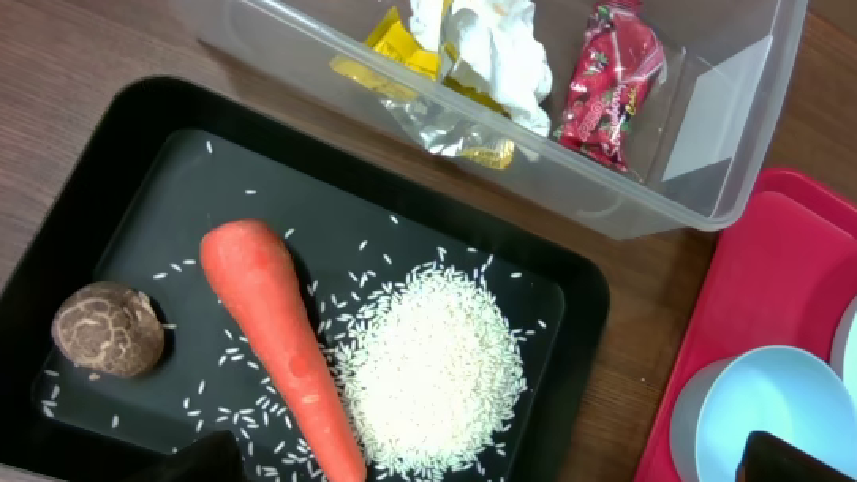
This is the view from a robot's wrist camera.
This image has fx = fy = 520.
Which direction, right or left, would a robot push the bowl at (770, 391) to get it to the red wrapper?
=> Left
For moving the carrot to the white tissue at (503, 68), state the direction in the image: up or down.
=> Up
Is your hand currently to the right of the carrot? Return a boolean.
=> True
